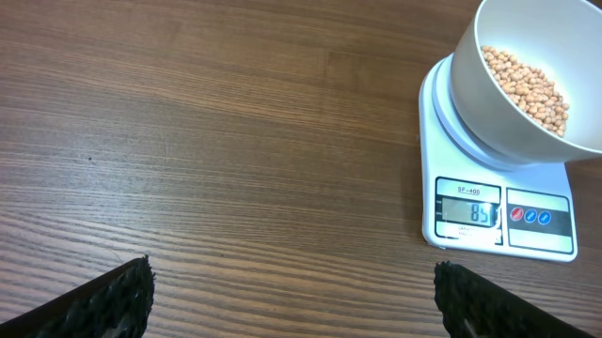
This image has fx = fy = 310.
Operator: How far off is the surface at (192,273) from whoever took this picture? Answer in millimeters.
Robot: Estimated at 239 millimeters.
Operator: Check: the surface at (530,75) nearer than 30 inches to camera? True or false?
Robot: true
